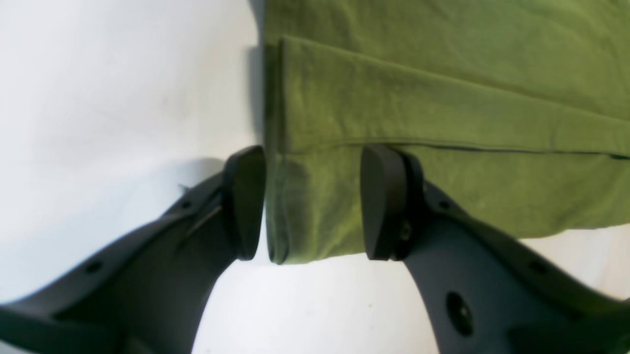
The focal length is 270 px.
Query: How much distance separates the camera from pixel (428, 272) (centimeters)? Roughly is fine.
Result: Approx. 8cm.
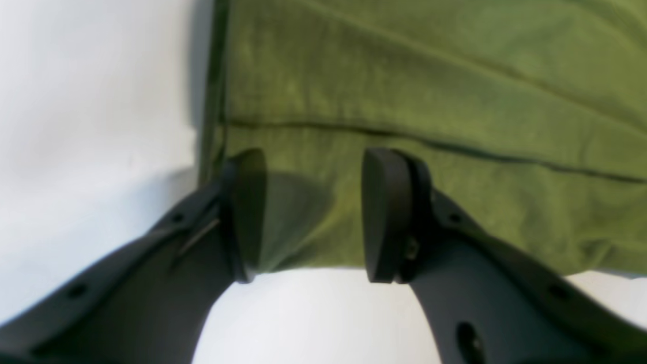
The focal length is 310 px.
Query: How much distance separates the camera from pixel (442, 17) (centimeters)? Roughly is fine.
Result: Approx. 16cm.
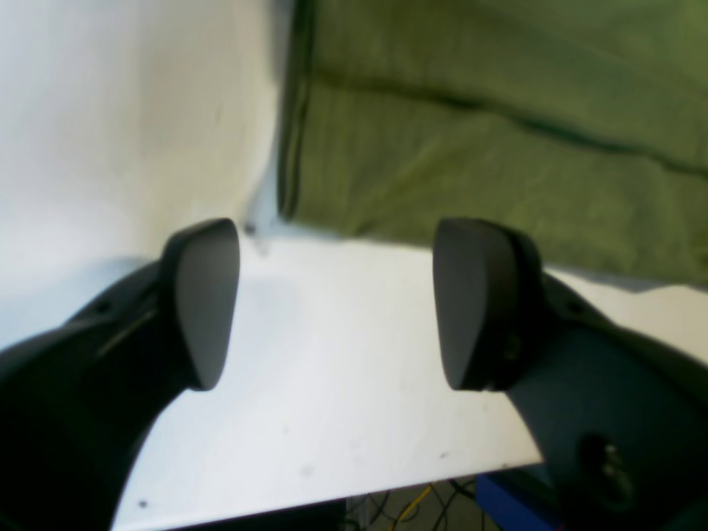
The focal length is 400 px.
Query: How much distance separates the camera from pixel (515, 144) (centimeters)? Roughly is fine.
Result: Approx. 17cm.
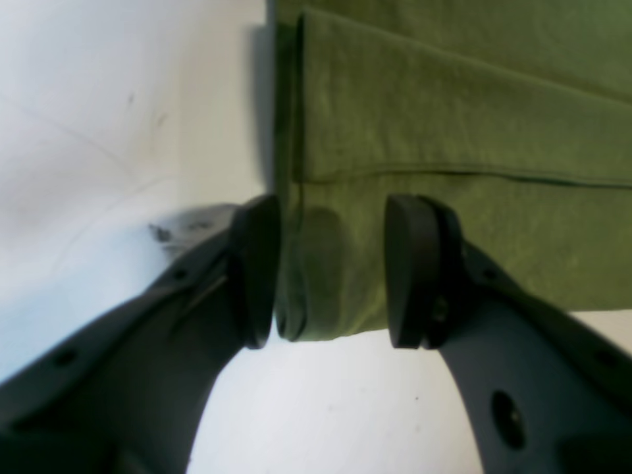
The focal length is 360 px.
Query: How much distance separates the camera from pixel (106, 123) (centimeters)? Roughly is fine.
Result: Approx. 11cm.
